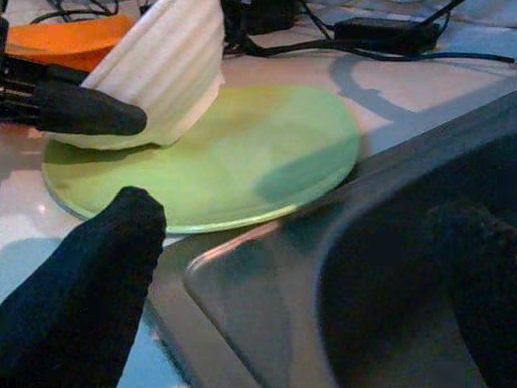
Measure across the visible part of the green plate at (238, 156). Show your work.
True size: about 21.1 cm
Endpoints: (68, 208), (353, 121)
Apparent size = sqrt((353 - 68)^2 + (208 - 121)^2) = 298 px
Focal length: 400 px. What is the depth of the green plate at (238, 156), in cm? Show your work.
Distance = focal length * true size / apparent size = 400 * 21.1 / 298 = 28.3 cm
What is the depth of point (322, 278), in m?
0.205
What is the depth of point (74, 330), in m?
0.062
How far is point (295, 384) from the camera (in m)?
0.147
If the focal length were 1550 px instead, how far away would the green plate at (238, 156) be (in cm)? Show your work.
Distance = focal length * true size / apparent size = 1550 * 21.1 / 298 = 109.7 cm
